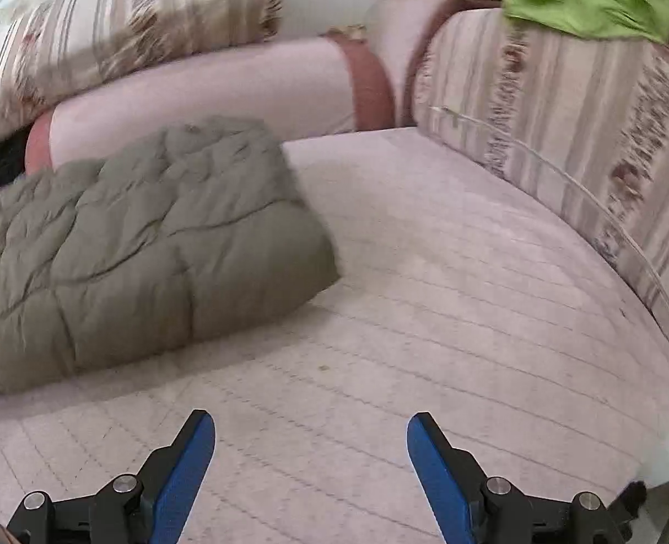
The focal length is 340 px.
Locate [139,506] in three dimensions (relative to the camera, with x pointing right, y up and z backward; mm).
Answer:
(-46, -54, -56)

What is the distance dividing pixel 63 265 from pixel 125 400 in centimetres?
11.7

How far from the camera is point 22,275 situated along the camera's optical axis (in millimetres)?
189

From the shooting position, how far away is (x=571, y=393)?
216 millimetres

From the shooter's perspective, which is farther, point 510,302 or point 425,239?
point 425,239

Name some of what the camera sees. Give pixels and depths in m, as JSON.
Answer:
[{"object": "jacket", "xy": [124, 254], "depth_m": 0.210}]

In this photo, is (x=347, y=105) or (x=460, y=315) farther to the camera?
(x=347, y=105)

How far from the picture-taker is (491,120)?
51.9 cm

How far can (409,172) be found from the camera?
52.4 centimetres

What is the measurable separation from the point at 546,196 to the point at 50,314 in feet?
2.012

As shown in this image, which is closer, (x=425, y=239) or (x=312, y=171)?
(x=425, y=239)

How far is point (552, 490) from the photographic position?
16.1cm

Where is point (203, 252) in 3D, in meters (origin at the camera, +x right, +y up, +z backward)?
(-0.089, 0.015, -0.220)

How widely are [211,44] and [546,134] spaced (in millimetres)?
663

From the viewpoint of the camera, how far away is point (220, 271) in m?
0.222

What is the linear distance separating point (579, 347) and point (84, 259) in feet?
1.399

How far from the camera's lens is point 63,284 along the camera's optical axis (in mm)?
191

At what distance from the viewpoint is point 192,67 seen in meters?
0.568
